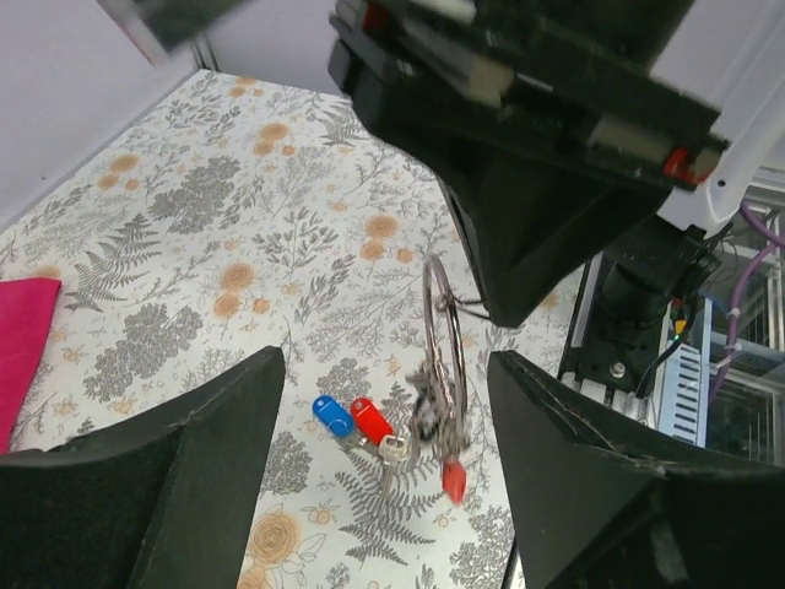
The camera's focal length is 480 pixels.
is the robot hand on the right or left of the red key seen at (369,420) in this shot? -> right
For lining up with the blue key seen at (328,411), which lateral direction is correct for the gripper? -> left
